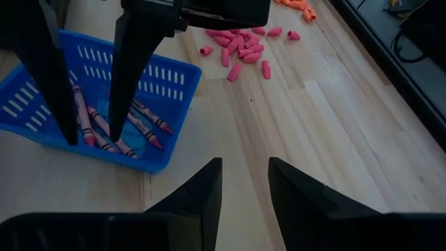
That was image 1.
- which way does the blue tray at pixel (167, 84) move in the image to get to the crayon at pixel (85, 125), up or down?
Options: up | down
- down
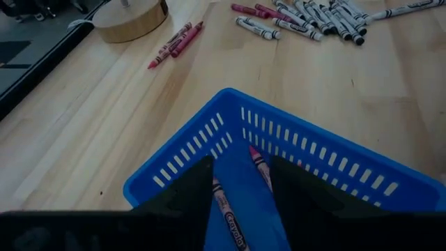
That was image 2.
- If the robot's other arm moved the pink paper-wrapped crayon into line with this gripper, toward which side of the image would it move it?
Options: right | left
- right
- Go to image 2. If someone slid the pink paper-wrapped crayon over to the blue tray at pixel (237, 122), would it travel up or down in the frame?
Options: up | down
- down
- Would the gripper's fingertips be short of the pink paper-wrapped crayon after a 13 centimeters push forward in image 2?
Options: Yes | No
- Yes
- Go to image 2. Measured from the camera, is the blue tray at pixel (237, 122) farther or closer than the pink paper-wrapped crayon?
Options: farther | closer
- closer
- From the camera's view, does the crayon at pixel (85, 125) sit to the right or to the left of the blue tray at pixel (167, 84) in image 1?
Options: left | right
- left
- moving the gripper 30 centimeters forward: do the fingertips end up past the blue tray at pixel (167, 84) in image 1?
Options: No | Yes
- Yes
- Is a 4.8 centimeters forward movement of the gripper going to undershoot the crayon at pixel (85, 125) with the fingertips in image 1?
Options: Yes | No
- Yes
